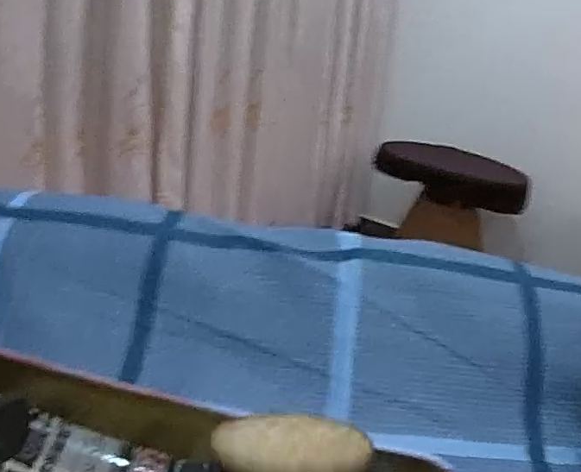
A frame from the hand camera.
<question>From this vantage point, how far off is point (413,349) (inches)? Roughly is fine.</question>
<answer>10 inches</answer>
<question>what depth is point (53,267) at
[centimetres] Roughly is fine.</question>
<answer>28 centimetres</answer>
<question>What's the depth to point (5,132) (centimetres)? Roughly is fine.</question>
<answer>110 centimetres</answer>
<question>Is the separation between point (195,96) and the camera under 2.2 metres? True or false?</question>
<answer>True</answer>
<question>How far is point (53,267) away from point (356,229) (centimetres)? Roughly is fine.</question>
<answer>236 centimetres</answer>
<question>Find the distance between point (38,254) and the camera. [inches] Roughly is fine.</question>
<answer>11 inches</answer>
